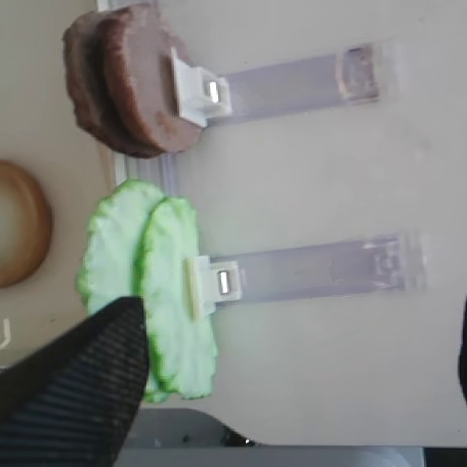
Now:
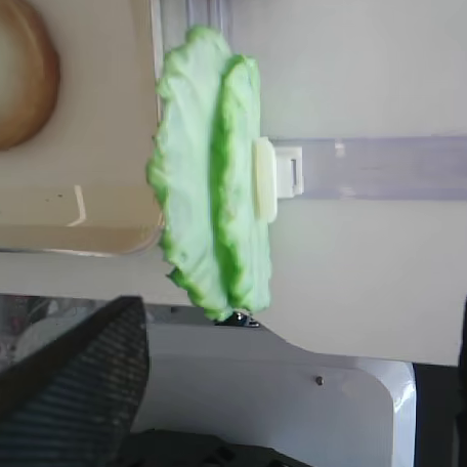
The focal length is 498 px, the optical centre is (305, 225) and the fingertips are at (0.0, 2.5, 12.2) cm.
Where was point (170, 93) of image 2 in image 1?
[95, 228]
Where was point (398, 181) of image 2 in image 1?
[315, 281]
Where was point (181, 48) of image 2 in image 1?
[108, 197]
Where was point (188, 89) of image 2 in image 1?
[113, 224]
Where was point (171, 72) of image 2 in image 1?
[98, 214]
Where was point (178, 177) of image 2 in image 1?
[101, 285]
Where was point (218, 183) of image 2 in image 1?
[138, 289]
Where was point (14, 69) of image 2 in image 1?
[17, 222]
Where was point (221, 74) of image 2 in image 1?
[149, 211]
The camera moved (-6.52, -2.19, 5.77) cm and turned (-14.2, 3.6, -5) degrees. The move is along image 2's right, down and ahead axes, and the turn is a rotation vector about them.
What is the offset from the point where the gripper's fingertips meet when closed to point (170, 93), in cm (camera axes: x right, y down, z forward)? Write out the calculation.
Same point in image 1: (95, 228)
Lens distortion: small
Without the rotation = (95, 228) rotated by (14.2, -3.6, 5) degrees = (55, 79)
Disparity in x = 55 − 170 = -115 px
Pixels from centre = 55 − 305 = -250 px
Depth = (focal length × move right − pixels from centre × move ahead) / disparity = (498 × (-6.52) − (-250) × 5.77) / (-115) = (-3246.96 − (-1442.5)) / (-115) = -1804.46 / (-115) = 15.7 cm
Right of the camera = (x − centre x) × depth / focal length = (170 − 305) × 15.7 / 498 = -4.3 cm
Down from the camera = (y − centre y) × depth / focal length = (93 − 225) × 15.7 / 498 = -4.2 cm
From the fingertips = (right, down, depth) − fingertips = (-4.3, -4.2, 15.7) − (0.0, 2.5, 12.2) = (-4.3, -6.7, 3.5) cm
Between the fingers? no
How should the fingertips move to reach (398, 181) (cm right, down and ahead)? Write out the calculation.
Same point in image 1: (315, 281)
Lens distortion: small
Without the rotation = (315, 281) rotated by (14.2, -3.6, 5) degrees = (284, 156)
Disparity in x = 284 − 398 = -114 px
Pixels from centre = 284 − 305 = -21 px
Depth = (focal length × move right − pixels from centre × move ahead) / disparity = (498 × (-6.52) − (-21) × 5.77) / (-114) = (-3246.96 − (-121.17)) / (-114) = -3125.79 / (-114) = 27.4 cm
Right of the camera = (x − centre x) × depth / focal length = (398 − 305) × 27.4 / 498 = 5.1 cm
Down from the camera = (y − centre y) × depth / focal length = (181 − 225) × 27.4 / 498 = -2.4 cm
From the fingertips = (right, down, depth) − fingertips = (5.1, -2.4, 27.4) − (0.0, 2.5, 12.2) = (5.1, -4.9, 15.2) cm
Between the fingers? no
